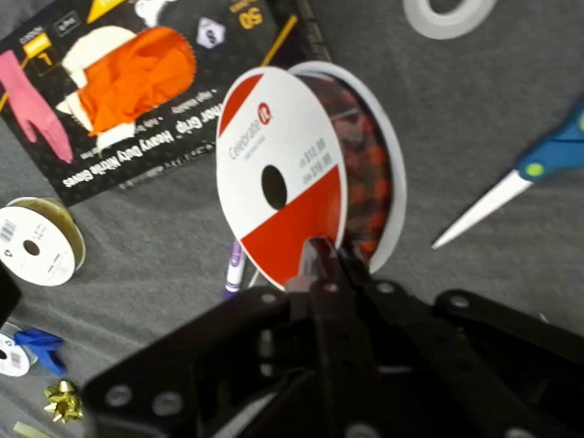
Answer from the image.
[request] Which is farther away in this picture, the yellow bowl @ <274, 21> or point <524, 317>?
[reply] Yellow bowl not visible
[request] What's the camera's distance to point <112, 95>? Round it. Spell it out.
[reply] Twelve inches
